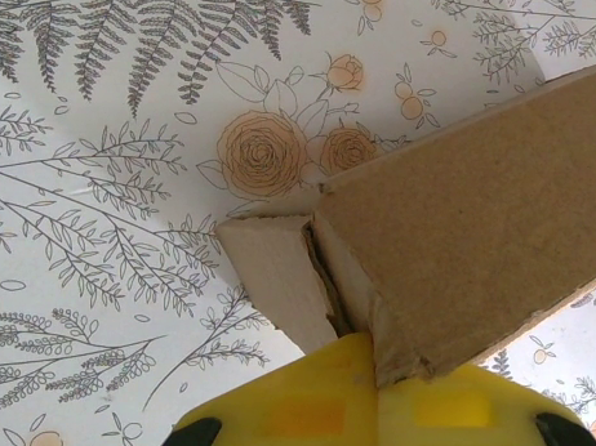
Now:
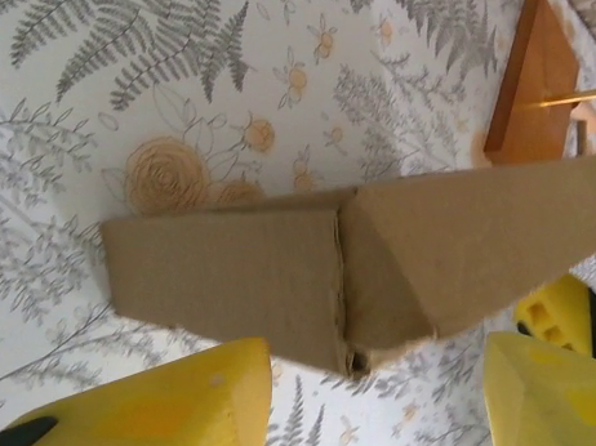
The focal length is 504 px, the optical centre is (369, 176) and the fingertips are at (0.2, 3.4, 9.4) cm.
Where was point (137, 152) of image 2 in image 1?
[223, 137]
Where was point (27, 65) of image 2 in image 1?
[96, 93]
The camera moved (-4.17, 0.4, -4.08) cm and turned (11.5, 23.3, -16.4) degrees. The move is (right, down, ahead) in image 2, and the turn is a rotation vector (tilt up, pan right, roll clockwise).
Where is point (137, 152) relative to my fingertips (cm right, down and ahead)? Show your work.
Same point in image 1: (223, 137)
Lens distortion: small
Corrected for the turn = (223, 137) rotated by (-11.5, -23.3, 16.4) degrees = (-34, 158)
Parallax in x = -34 - 137 = -171 px
Pixels from centre = -34 - 369 = -403 px
Depth = (focal length * move right - pixels from centre * move ahead) / parallax = (504 * (-4.17) - (-403) * (-4.08)) / (-171) = (-2101.68 - 1644.24) / (-171) = -3745.92 / (-171) = 21.9 cm
Right of the camera = (x - centre x) * depth / focal length = (137 - 369) * 21.9 / 504 = -10.1 cm
Down from the camera = (y - centre y) * depth / focal length = (152 - 176) * 21.9 / 504 = -1.0 cm
From the fingertips = (right, down, depth) - fingertips = (-10.1, -1.0, 21.9) - (0.2, 3.4, 9.4) = (-10.3, -4.4, 12.5) cm
Between the fingers? no
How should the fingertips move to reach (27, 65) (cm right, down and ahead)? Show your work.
Same point in image 1: (96, 93)
Lens distortion: small
Corrected for the turn = (96, 93) rotated by (-11.5, -23.3, 16.4) degrees = (-208, 48)
Parallax in x = -208 - 27 = -235 px
Pixels from centre = -208 - 369 = -577 px
Depth = (focal length * move right - pixels from centre * move ahead) / parallax = (504 * (-4.17) - (-577) * (-4.08)) / (-235) = (-2101.68 - 2354.16) / (-235) = -4455.84 / (-235) = 19.0 cm
Right of the camera ~ -13.1 cm
Down from the camera ~ -4.2 cm
From the fingertips = (right, down, depth) - fingertips = (-13.1, -4.2, 19.0) - (0.2, 3.4, 9.4) = (-13.3, -7.6, 9.6) cm
Between the fingers? no
